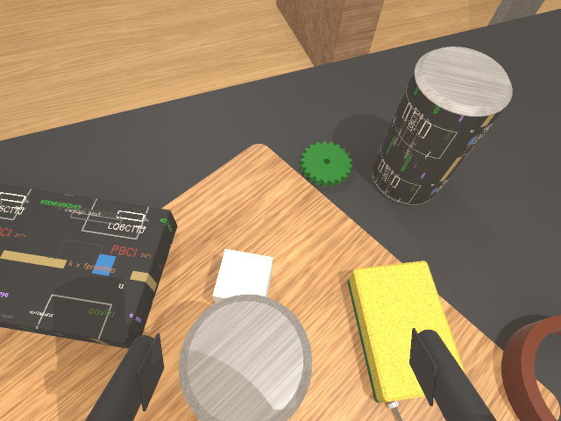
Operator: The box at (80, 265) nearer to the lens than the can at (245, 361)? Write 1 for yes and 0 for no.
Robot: 0
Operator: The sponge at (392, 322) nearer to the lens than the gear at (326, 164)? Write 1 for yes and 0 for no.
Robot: 1
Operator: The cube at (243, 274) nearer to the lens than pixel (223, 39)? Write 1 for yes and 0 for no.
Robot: 1
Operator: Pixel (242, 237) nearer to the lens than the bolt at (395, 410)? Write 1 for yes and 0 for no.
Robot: 0
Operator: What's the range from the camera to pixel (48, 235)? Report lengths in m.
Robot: About 0.276 metres from the camera.
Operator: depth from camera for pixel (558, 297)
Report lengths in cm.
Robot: I'd say 30.0 centimetres.
